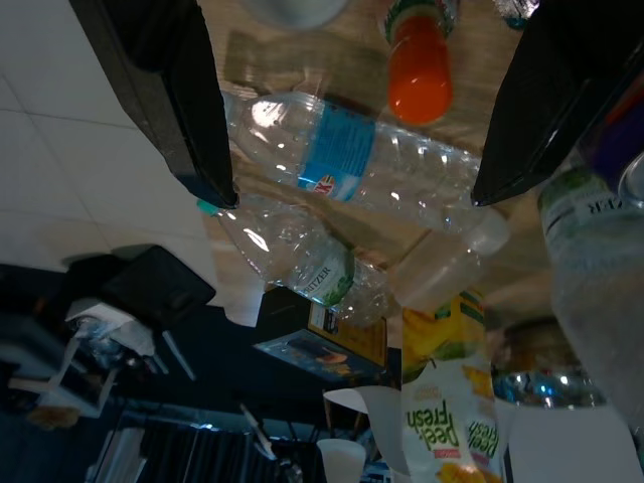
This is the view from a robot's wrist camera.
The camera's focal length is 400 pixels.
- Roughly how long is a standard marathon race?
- About 42.2 kilometres
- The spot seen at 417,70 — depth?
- 167 mm
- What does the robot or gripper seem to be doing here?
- It seems to be reaching for a clear bottle among a group of bottles and cartons.
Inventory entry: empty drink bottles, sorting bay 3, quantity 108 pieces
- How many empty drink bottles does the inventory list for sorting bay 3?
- The inventory lists 108 pieces.
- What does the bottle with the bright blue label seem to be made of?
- Clear plastic
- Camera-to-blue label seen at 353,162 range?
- 242 mm
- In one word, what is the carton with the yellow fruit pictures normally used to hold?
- Juice
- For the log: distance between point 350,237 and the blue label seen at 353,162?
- 142 mm
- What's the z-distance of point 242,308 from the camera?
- 512 mm
